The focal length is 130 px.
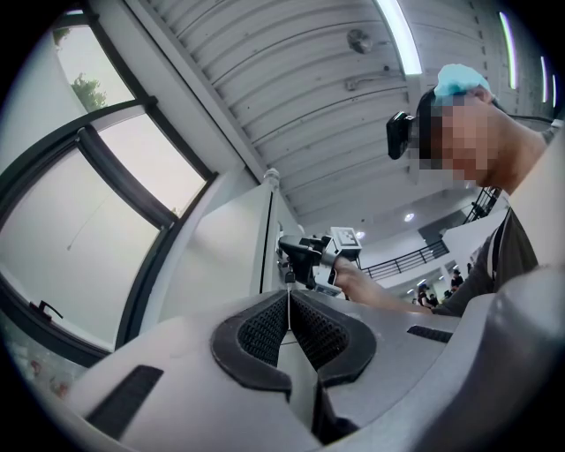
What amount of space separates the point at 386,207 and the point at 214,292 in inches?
81.05

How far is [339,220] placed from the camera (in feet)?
5.917

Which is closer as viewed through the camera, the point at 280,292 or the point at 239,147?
the point at 280,292

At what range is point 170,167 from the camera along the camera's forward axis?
82.0 centimetres

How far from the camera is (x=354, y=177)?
155.1cm

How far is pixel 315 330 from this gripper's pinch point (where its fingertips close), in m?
0.041

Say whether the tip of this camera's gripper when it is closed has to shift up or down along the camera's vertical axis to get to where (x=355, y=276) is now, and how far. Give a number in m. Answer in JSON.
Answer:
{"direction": "down", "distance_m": 0.052}

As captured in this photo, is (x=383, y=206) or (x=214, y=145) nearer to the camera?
(x=214, y=145)

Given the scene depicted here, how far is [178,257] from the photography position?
1.631 ft

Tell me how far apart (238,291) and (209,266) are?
0.514ft

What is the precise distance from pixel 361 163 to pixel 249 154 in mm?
1286

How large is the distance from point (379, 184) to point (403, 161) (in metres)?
0.464

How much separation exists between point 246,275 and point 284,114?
1.417m

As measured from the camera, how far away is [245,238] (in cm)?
32.1

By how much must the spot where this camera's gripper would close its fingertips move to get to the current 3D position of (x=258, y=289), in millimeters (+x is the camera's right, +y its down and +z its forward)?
(-62, 65, 126)

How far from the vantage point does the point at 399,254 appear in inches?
205.23

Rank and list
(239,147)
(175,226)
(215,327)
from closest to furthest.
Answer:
1. (215,327)
2. (175,226)
3. (239,147)

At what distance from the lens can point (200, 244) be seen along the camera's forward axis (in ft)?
1.427

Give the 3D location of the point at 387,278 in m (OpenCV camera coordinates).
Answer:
(4.638, 2.396, 5.088)

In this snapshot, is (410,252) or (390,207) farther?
(410,252)

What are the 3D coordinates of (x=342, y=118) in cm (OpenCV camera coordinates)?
(54.5, -107.3, 106.2)

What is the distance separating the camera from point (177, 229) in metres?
0.679

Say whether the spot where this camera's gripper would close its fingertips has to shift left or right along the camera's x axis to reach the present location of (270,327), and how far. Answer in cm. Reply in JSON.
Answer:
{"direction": "left", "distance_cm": 1.9}

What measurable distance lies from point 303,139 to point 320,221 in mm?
1091

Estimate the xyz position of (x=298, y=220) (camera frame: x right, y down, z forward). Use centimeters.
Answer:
(18.0, -9.7, 204.0)

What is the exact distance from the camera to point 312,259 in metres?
0.309

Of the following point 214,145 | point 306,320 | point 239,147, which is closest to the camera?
point 306,320
